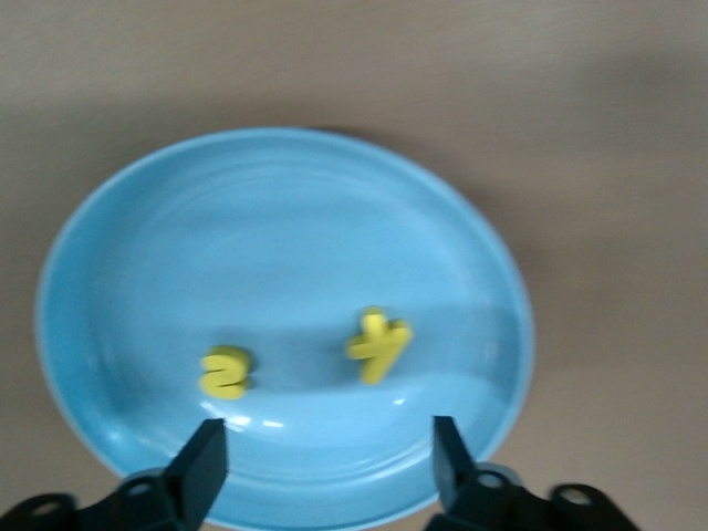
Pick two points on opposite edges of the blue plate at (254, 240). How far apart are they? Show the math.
Actual span ≈ 19.1 cm
Edge pixels: (38, 329), (531, 329)
Apparent span = 531 - 38 = 493 px
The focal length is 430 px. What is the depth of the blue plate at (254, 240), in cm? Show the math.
Distance = focal length · actual span / apparent span = 430 · 19.1 / 493 = 16.7 cm
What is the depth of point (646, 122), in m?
0.159
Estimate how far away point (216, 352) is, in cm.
19.0
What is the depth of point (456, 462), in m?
0.120
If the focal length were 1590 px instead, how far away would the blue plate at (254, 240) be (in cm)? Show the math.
Distance = focal length · actual span / apparent span = 1590 · 19.1 / 493 = 61.6 cm
